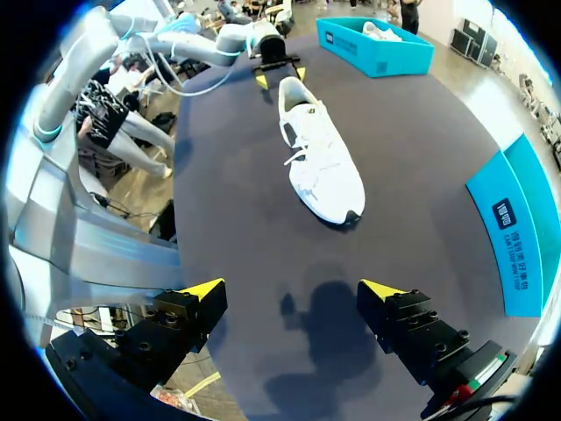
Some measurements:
Question: Along the optical axis, what's the offset from pixel x=282, y=203 to pixel x=337, y=97? Roughly is fine.
Answer: 7 centimeters

Question: Say the depth of pixel x=380, y=156. Roughly is fine.
Answer: 33 centimeters

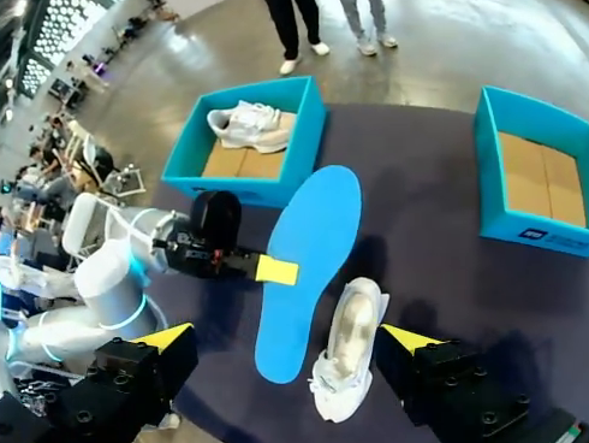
Question: Along the optical axis, what's the offset from pixel x=382, y=157 to pixel x=113, y=64? Roughly is fine.
Answer: 393 centimeters

Question: Say the depth of pixel x=77, y=253. Roughly is fine.
Answer: 124 centimeters

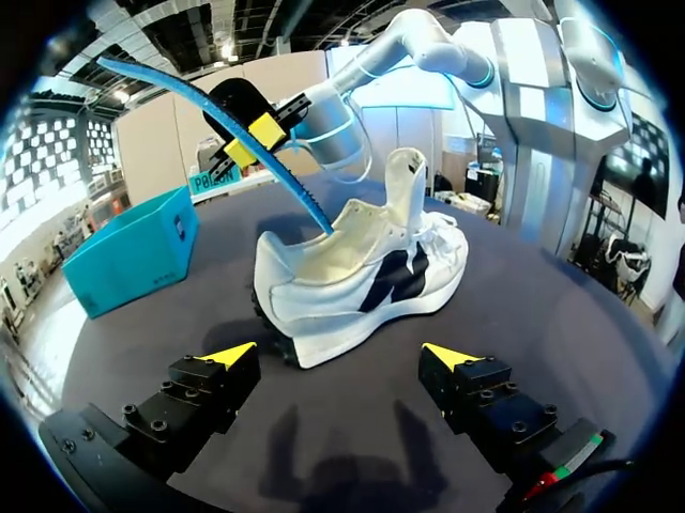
Question: Along the optical axis, what's the offset from pixel x=234, y=335 to pixel x=284, y=202? Roughly is fine.
Answer: 43 centimeters

Question: Say the depth of pixel x=522, y=268. Roughly is fine.
Answer: 29 centimeters

